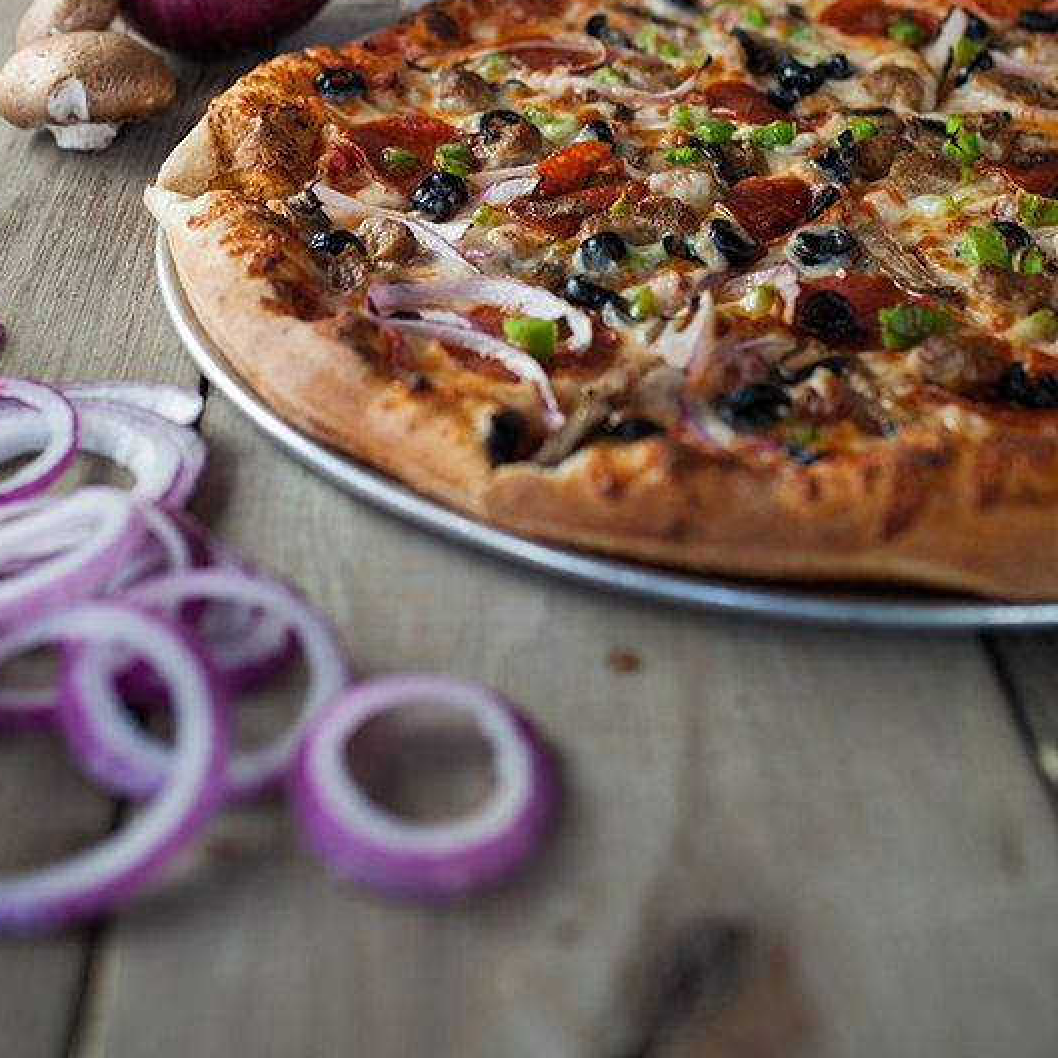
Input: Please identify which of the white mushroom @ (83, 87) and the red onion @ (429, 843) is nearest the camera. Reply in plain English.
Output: Of the white mushroom @ (83, 87) and the red onion @ (429, 843), the camera is closer to the red onion.
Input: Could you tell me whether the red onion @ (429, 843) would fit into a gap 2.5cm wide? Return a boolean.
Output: false
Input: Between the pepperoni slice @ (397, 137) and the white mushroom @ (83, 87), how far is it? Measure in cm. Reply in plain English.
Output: The white mushroom @ (83, 87) and the pepperoni slice @ (397, 137) are 9.7cm apart.
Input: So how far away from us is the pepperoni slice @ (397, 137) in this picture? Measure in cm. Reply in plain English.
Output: In this image, the depth of the pepperoni slice @ (397, 137) is roughly 72.3cm.
